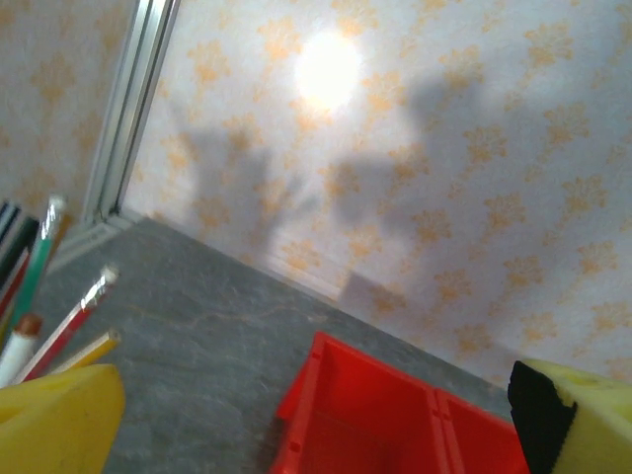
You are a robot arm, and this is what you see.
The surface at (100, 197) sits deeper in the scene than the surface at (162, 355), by 0.18 meters.
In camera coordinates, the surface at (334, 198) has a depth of 0.53 meters.
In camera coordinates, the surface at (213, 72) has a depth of 0.49 meters.
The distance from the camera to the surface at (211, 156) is 0.53 meters.
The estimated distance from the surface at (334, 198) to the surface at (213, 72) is 0.23 meters.
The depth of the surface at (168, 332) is 0.38 meters.
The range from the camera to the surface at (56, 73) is 0.38 meters.
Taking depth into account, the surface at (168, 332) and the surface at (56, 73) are 0.28 meters apart.
